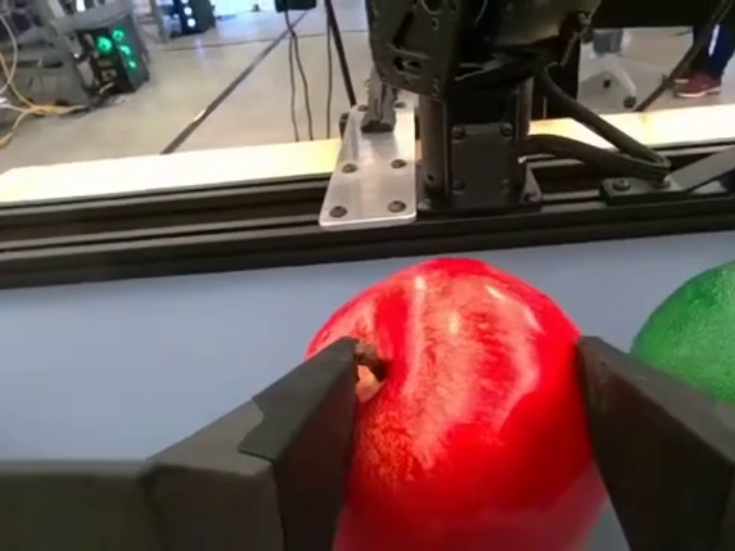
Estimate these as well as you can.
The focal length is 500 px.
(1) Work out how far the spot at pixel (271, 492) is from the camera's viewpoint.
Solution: It's roughly 6.2 cm from the lens.
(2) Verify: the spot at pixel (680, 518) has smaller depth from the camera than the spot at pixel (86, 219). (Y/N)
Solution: Y
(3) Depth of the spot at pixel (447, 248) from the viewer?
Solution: I'd say 25.1 cm.
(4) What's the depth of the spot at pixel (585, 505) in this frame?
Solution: That's 9.2 cm.
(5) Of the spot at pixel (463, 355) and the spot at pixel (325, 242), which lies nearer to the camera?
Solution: The closer one is the spot at pixel (463, 355).
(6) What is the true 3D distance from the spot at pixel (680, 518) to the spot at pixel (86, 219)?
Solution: 31.1 cm or so.
